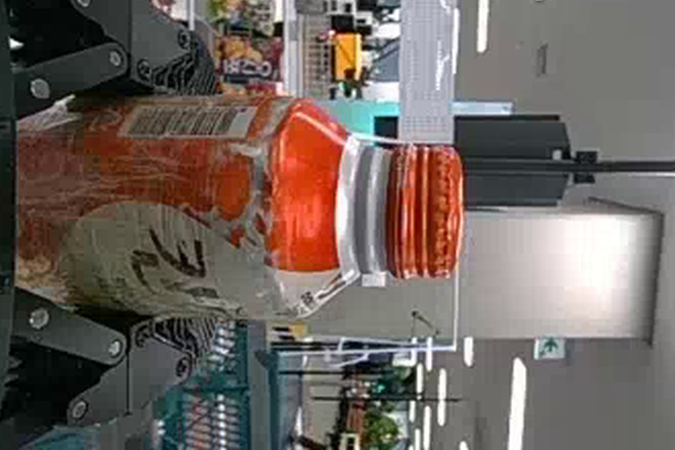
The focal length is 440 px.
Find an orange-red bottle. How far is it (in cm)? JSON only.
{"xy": [209, 207], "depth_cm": 11.4}
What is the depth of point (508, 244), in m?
2.363
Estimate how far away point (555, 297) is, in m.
2.403
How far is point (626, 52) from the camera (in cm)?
285.4
